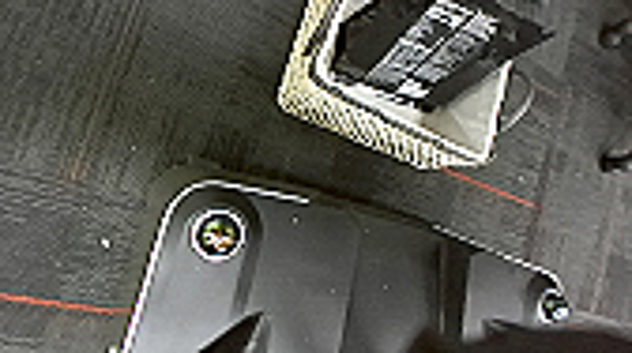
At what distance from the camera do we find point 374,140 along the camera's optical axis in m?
0.68

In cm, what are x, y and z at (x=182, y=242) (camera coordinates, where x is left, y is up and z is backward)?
(13.0, -5.7, -33.9)

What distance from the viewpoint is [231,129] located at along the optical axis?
626 millimetres

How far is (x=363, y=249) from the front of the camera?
0.47 metres

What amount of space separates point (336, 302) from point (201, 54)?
1.582 ft

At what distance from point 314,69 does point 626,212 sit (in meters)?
1.22

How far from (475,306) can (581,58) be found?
943 millimetres

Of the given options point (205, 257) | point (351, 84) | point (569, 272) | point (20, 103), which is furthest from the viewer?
point (569, 272)

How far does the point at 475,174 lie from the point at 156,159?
2.434 feet

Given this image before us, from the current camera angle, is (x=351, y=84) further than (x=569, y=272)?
No

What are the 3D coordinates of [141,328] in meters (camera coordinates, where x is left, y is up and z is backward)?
(0.163, -0.137, -0.321)

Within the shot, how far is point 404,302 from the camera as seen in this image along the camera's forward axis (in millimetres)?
482

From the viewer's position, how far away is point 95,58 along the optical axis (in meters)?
0.54

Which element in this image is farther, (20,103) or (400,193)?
(400,193)

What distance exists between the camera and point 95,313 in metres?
0.55

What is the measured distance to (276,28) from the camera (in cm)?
65.3

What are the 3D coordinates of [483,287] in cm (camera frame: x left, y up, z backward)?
(-25.7, -15.3, -50.4)

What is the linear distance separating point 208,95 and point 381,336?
1.602 feet

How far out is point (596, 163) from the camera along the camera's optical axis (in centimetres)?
103.8

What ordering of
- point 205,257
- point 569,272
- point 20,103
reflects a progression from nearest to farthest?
point 205,257
point 20,103
point 569,272

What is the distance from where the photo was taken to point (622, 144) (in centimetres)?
108.7

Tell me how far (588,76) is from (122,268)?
1.33 m

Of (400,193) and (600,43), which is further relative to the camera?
(600,43)
